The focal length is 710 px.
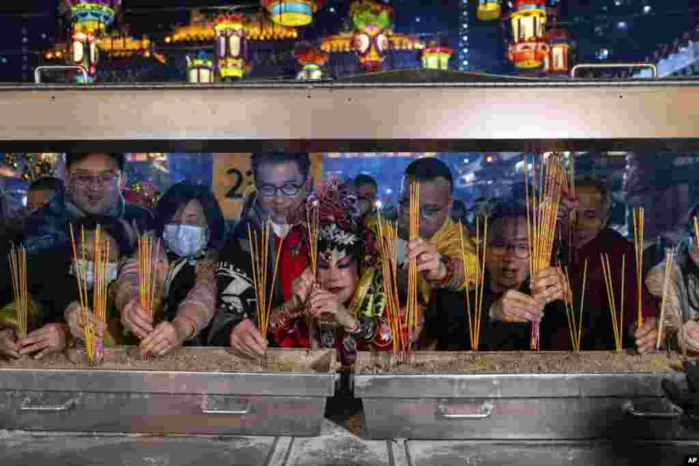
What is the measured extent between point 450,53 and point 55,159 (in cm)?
745

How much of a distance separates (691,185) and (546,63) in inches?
133

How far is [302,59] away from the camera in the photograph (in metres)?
13.6

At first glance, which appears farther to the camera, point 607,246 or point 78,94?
point 607,246

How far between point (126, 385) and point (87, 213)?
984mm

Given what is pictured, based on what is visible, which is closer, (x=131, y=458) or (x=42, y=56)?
(x=131, y=458)

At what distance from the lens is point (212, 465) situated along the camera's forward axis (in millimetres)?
1560

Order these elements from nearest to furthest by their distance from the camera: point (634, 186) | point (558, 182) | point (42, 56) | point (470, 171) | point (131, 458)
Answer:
point (131, 458), point (558, 182), point (634, 186), point (42, 56), point (470, 171)

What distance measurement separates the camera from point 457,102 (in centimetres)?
167

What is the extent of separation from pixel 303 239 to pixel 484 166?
19.3 metres

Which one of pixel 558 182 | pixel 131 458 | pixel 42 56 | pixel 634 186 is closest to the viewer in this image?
pixel 131 458

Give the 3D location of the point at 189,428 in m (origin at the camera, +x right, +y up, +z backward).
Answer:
(-0.39, -0.48, -1.72)

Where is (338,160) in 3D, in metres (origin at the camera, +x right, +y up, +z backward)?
(-0.36, 2.30, -22.42)

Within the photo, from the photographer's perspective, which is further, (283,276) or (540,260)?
(283,276)

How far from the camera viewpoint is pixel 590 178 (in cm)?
293

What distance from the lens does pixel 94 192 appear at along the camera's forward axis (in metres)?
2.42

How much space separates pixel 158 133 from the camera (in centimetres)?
171

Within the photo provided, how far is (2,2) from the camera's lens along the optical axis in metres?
11.9

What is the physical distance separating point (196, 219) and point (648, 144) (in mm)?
1568

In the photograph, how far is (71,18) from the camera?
9531 mm

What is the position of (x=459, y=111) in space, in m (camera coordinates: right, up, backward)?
(0.26, 0.29, -1.67)

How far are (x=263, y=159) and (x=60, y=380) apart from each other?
937mm

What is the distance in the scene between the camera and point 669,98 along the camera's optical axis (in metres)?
1.65
